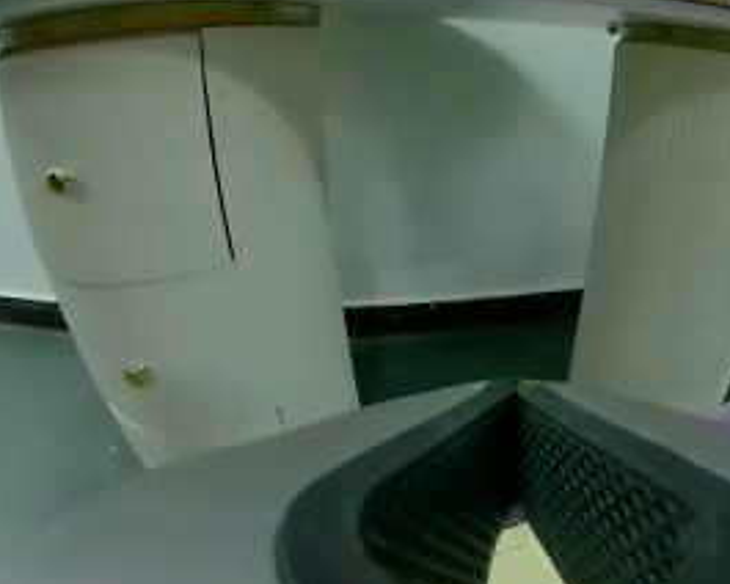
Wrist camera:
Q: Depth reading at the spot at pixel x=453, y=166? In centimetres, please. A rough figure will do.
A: 84 cm
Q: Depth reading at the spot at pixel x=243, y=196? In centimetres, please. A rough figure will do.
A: 43 cm
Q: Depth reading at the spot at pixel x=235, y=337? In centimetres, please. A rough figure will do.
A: 50 cm
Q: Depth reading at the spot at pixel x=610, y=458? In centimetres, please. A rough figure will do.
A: 7 cm
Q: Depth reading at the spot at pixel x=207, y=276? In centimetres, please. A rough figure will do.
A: 45 cm
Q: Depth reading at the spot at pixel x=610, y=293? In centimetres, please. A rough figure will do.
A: 52 cm
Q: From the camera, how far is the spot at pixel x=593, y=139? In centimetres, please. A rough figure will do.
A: 77 cm
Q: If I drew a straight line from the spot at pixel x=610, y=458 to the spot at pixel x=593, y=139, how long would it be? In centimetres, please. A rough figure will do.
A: 91 cm
